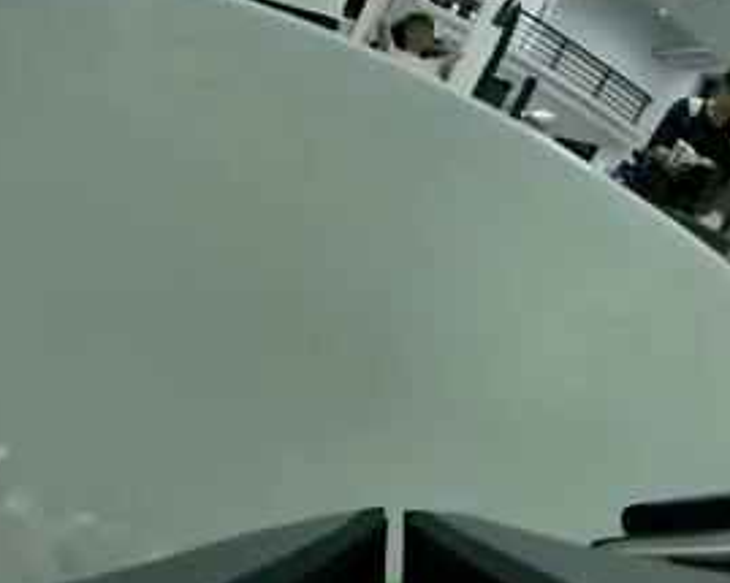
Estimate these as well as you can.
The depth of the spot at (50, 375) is 32.8 centimetres.
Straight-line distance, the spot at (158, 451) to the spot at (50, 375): 12.6 centimetres.
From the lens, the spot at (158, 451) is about 36.7 centimetres away.
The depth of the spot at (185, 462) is 37.3 centimetres.
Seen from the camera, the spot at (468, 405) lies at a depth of 33.3 centimetres.
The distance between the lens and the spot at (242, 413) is 34.0 centimetres.
